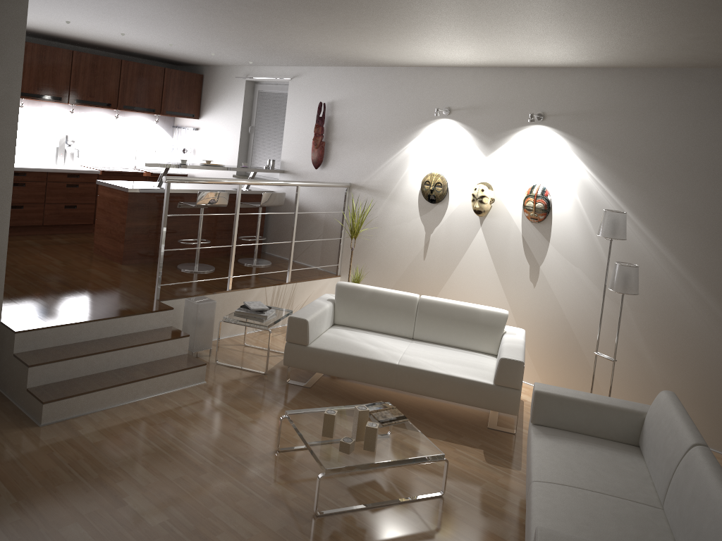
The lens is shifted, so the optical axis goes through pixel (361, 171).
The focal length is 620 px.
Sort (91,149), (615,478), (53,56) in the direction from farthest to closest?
(91,149), (53,56), (615,478)

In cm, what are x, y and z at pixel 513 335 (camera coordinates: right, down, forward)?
(120, 129, 486)

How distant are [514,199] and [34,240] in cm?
529

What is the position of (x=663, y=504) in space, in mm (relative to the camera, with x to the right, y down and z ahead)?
(1428, 1568, 2911)

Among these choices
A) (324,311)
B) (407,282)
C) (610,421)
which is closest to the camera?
(610,421)

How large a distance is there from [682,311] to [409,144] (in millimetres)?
2915

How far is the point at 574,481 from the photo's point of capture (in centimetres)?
306

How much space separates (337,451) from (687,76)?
3.72m

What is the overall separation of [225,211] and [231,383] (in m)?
2.78

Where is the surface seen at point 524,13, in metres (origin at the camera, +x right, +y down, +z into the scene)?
(0.94, -0.92, 3.56)

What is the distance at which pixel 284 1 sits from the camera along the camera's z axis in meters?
3.94

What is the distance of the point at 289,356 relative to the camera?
4.73 meters

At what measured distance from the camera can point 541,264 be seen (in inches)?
213

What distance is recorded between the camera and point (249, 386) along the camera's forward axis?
4.75 metres

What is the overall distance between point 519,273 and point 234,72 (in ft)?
15.6

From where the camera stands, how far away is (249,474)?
3.53 m

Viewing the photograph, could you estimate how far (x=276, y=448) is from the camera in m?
3.86

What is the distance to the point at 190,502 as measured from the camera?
3203 millimetres

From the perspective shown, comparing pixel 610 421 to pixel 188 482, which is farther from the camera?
pixel 610 421

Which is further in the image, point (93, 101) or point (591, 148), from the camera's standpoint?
point (93, 101)

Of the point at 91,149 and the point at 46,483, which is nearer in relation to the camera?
the point at 46,483

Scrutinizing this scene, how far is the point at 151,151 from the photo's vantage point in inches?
353

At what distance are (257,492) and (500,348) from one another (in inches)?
83.1
